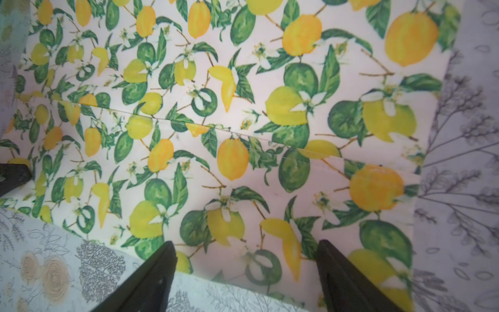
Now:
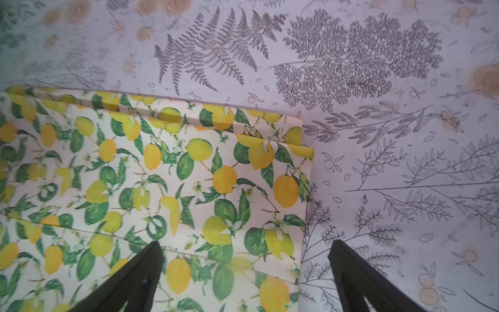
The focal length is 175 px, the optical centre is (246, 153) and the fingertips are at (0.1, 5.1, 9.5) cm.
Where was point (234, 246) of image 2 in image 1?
[312, 126]
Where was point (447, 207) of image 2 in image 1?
out of view
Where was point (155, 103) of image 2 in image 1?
out of view
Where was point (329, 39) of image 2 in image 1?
out of view
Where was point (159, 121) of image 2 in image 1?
out of view
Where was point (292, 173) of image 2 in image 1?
[426, 7]
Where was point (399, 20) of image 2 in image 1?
out of view
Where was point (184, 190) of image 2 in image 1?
[241, 57]
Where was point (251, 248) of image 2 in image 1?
[338, 130]
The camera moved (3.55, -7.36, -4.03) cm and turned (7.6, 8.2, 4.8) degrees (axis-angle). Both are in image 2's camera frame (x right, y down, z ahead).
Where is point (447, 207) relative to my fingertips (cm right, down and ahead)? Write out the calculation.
Match in image 1: out of view, so can't triangulate
Depth by eye: about 14.3 cm
Right of the camera: about 16.5 cm
Down from the camera: about 4.1 cm
From the fingertips = (right, down, depth) - fingertips = (16.5, 4.1, 14.3) - (0.1, 5.1, 9.5) = (16.4, -1.0, 4.8) cm
Would the fingertips close on that exact spot? no
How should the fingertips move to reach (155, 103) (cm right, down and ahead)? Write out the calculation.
Match in image 1: out of view, so can't triangulate
Depth by eye: about 18.9 cm
Right of the camera: about -9.8 cm
Down from the camera: about -5.0 cm
From the fingertips = (right, down, depth) - fingertips = (-9.8, -5.0, 18.9) - (0.1, 5.1, 9.5) = (-9.9, -10.1, 9.4) cm
Would the fingertips close on that exact spot? no
